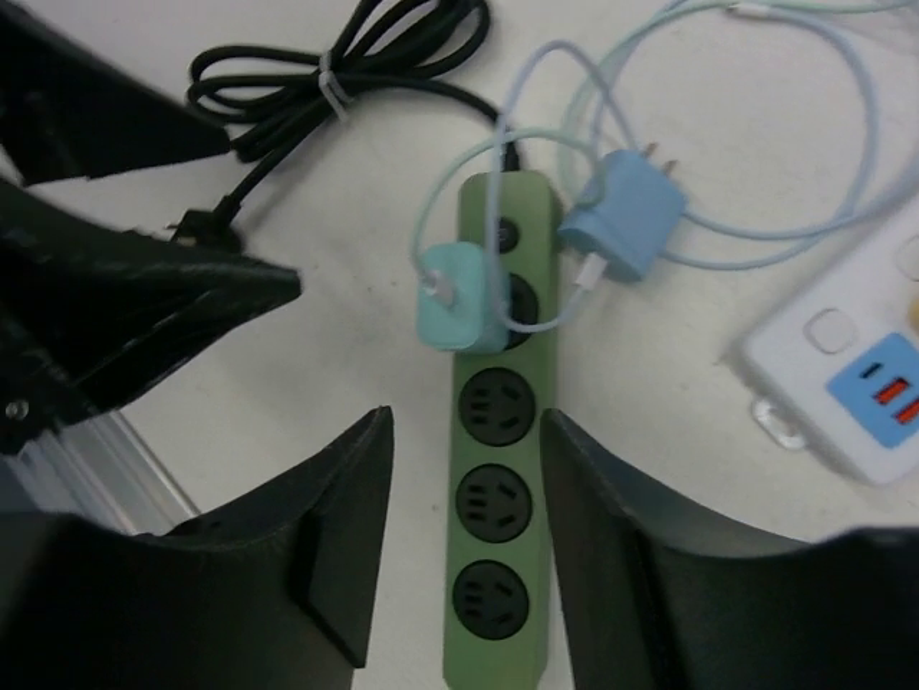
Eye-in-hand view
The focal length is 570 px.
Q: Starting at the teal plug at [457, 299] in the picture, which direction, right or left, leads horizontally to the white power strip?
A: Right
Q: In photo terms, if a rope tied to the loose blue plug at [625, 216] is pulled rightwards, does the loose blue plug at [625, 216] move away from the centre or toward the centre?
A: Away from the centre
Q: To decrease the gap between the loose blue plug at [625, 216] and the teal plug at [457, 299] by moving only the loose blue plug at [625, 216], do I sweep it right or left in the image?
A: Left
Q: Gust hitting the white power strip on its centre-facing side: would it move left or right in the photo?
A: Right
